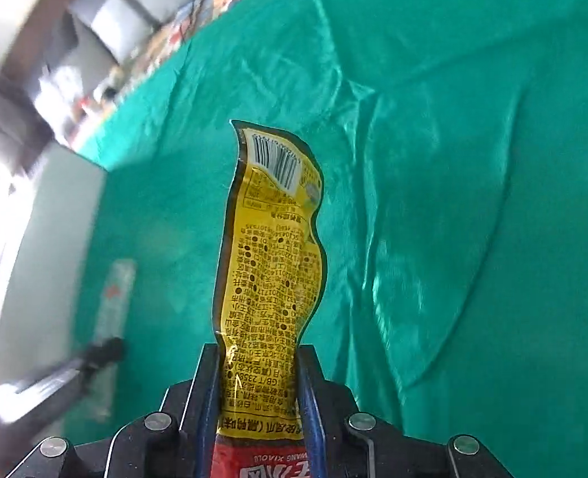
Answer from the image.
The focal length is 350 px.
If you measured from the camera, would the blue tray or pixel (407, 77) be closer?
This image doesn't seem to have a blue tray in it.

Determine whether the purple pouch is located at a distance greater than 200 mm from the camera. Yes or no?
I don't see any purple pouch in this image.

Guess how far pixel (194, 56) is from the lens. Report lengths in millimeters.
Maybe 464 mm.

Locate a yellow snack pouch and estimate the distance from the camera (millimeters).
(271, 253), 117 mm

